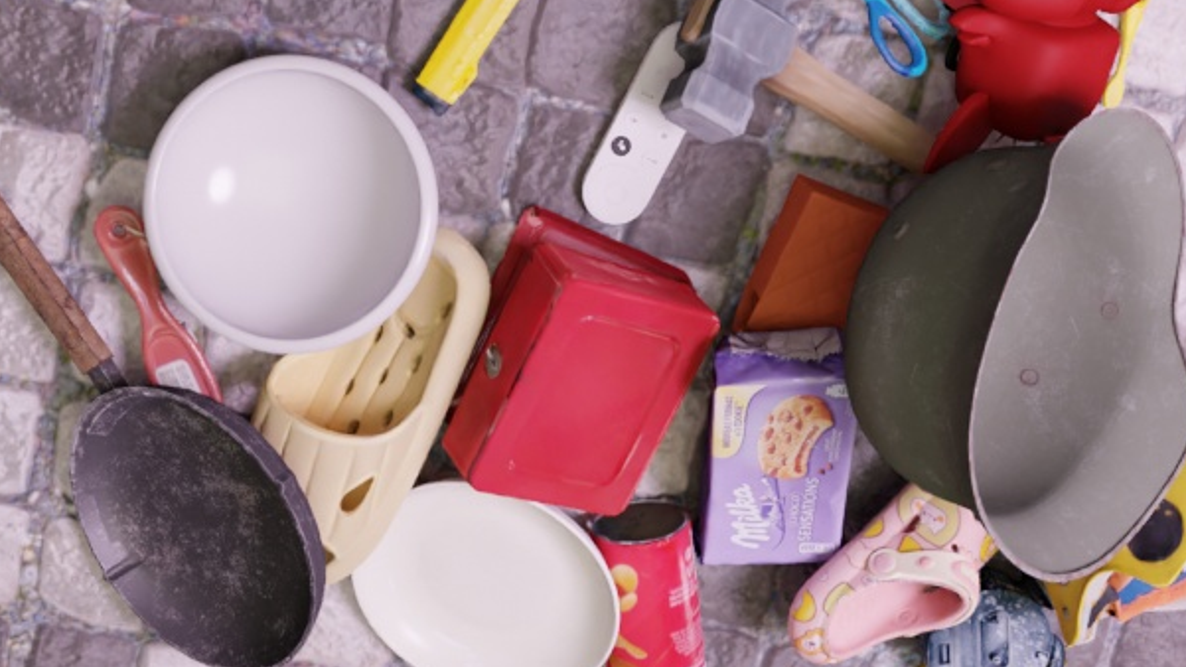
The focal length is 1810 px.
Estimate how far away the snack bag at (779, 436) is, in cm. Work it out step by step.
Opposite edges: (747, 338), (731, 565)
Physical span parallel to the image plane ≈ 14.6 cm
Span in the image = √((747 − 731)² + (565 − 338)²) = 228 px
Distance from the camera = focal length × physical span ÷ span in the image = 1810 × 14.6 ÷ 228 = 115.9 cm
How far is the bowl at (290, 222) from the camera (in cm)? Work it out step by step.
Opposite edges: (288, 54), (288, 354)
Physical span parallel to the image plane ≈ 18.1 cm
Span in the image = 354 − 54 = 300 px
Distance from the camera = focal length × physical span ÷ span in the image = 1810 × 18.1 ÷ 300 = 109.2 cm
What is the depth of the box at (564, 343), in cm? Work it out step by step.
Opposite edges: (628, 245), (517, 499)
Physical span parallel to the image plane ≈ 17.2 cm
Span in the image = √((628 − 517)² + (499 − 245)²) = 277 px
Distance from the camera = focal length × physical span ÷ span in the image = 1810 × 17.2 ÷ 277 = 112.4 cm
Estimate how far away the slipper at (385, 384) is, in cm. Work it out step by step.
Opposite edges: (483, 258), (326, 574)
Physical span parallel to the image plane ≈ 21.9 cm
Span in the image = √((483 − 326)² + (574 − 258)²) = 353 px
Distance from the camera = focal length × physical span ÷ span in the image = 1810 × 21.9 ÷ 353 = 112.3 cm
